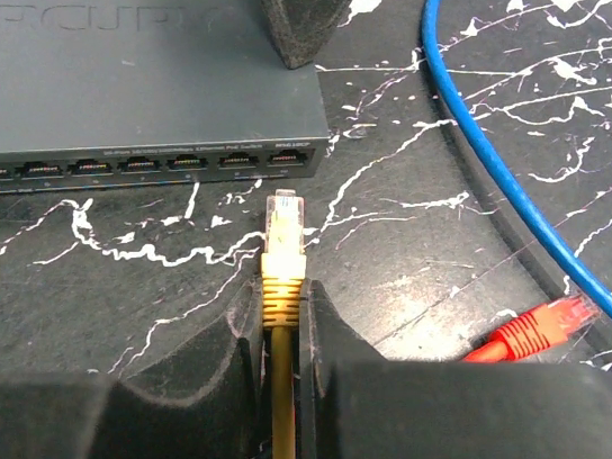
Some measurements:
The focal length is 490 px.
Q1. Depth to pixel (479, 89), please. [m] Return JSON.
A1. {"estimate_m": 0.206}

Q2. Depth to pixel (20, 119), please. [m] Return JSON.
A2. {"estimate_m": 0.138}

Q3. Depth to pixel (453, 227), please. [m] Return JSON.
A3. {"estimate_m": 0.177}

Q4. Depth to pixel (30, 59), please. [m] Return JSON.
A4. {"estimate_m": 0.147}

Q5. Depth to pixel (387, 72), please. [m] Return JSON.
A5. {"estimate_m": 0.201}

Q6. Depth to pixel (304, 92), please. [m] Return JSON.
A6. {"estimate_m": 0.158}

